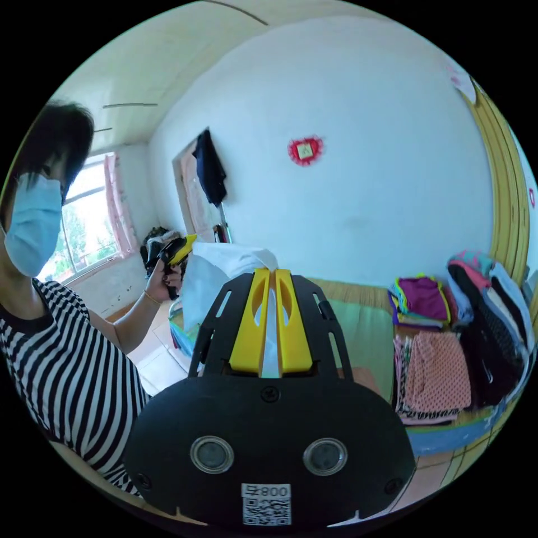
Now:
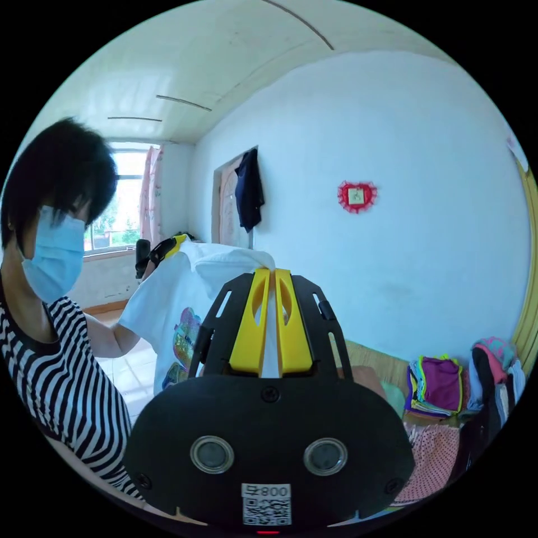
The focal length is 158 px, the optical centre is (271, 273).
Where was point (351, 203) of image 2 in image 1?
[301, 157]
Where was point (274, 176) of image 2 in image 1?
[230, 151]
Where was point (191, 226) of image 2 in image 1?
[162, 219]
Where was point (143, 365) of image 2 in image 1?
[155, 361]
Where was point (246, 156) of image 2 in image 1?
[200, 139]
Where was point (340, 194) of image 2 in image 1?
[290, 152]
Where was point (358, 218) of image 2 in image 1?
[310, 169]
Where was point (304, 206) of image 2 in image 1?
[261, 170]
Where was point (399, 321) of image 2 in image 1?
[369, 250]
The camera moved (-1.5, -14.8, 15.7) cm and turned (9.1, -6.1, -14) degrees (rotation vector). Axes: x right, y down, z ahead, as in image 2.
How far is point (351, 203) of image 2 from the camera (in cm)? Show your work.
In image 1: (301, 157)
Lens distortion: too large to triangulate
Estimated depth ≈ 99.1 cm
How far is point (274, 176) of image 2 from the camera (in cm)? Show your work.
In image 1: (230, 151)
Lens distortion: too large to triangulate
Estimated depth ≈ 139.8 cm
